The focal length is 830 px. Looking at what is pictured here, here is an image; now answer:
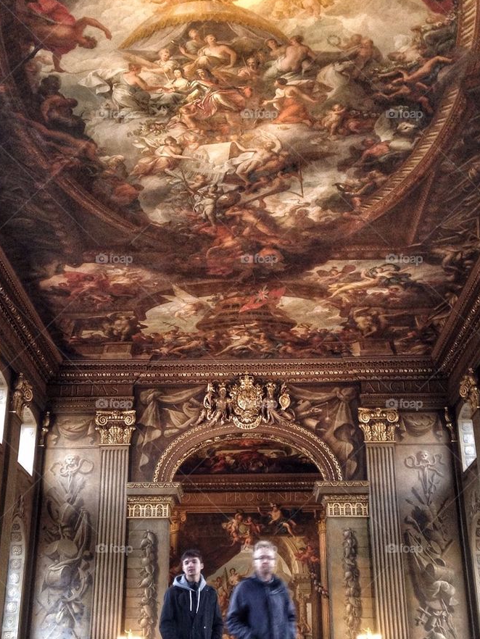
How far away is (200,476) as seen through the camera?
30.3 meters

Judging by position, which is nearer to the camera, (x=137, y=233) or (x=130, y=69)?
(x=130, y=69)

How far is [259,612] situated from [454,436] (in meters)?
17.3

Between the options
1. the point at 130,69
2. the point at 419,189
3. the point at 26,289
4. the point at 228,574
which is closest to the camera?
the point at 130,69

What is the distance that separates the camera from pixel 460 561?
2047 cm

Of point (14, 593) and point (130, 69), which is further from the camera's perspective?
point (14, 593)

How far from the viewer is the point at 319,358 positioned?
22680 mm

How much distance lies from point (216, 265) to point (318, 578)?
1489cm

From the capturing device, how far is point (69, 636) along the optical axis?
65.2 feet

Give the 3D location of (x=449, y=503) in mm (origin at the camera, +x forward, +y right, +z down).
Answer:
(21083, 5395, 4742)

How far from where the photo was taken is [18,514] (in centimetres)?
1999

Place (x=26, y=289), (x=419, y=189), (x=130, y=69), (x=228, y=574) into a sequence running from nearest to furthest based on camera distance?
(x=130, y=69) → (x=419, y=189) → (x=26, y=289) → (x=228, y=574)

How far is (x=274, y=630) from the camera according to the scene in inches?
208

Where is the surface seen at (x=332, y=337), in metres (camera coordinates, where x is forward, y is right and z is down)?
(21.91, 2.44, 0.47)

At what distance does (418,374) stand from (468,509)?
3.92m

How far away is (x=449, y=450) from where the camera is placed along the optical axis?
21.6 m

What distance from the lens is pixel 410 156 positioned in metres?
15.6

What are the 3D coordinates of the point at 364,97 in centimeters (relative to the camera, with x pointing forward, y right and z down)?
(1441, 213, -380)

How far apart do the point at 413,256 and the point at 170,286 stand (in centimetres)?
559

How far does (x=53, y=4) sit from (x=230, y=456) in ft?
60.6

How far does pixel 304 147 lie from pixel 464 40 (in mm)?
3432

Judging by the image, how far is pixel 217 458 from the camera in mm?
28594
